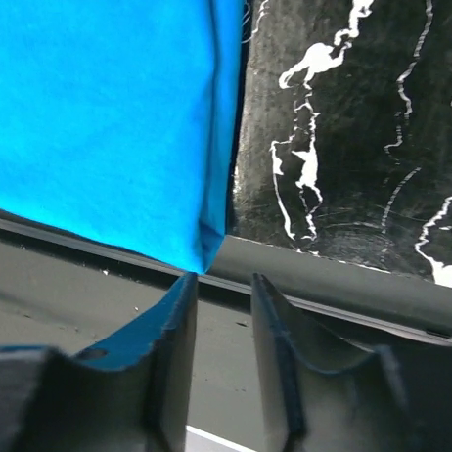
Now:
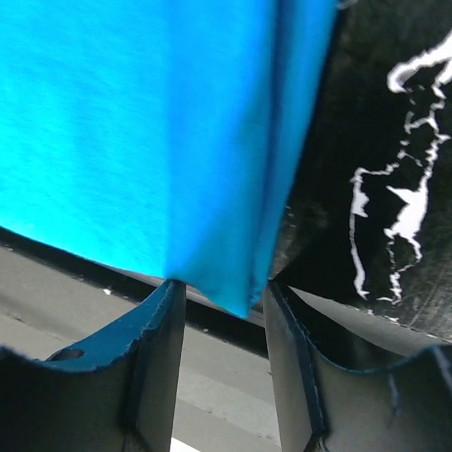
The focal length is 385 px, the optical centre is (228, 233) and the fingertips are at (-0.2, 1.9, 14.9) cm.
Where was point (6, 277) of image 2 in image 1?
[16, 276]
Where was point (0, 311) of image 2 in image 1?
[10, 311]
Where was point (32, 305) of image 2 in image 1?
[39, 300]
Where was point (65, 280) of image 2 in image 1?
[69, 268]
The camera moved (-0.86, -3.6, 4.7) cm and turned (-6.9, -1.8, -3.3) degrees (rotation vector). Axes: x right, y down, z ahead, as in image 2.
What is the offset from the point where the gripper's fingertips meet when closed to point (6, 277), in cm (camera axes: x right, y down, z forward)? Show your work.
Same point in image 1: (16, 276)
Lens distortion: small
With the camera's turn undone = (16, 276) rotated by (6.9, 1.8, 3.3) degrees = (32, 218)
Parallax in y = 218 - 277 = -59 px
Pixels from centre = 218 - 233 = -15 px
Depth = (focal length · move down - pixels from centre · move ahead) / parallax = (385 · (-3.6) - (-15) · 4.7) / (-59) = (-1386 - (-70.5)) / (-59) = -1315.5 / (-59) = 22.3 cm
Right of the camera ≈ -13.0 cm
Down from the camera ≈ 2.6 cm
From the fingertips = (right, down, depth) - fingertips = (-13.0, 2.6, 22.3) - (-0.2, 1.9, 14.9) = (-12.8, 0.7, 7.4) cm
Between the fingers? no
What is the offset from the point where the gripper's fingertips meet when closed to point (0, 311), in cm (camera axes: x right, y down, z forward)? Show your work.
Same point in image 1: (10, 311)
Lens distortion: small
With the camera's turn undone = (10, 311) rotated by (6.9, 1.8, 3.3) degrees = (26, 251)
Parallax in y = 251 - 311 = -60 px
Pixels from centre = 251 - 233 = 18 px
Depth = (focal length · move down - pixels from centre · move ahead) / parallax = (385 · (-3.6) - 18 · 4.7) / (-60) = (-1386 - 84.6) / (-60) = -1470.6 / (-60) = 24.5 cm
Right of the camera ≈ -14.7 cm
Down from the camera ≈ 5.1 cm
From the fingertips = (right, down, depth) - fingertips = (-14.7, 5.1, 24.5) - (-0.2, 1.9, 14.9) = (-14.5, 3.2, 9.6) cm
Between the fingers? no
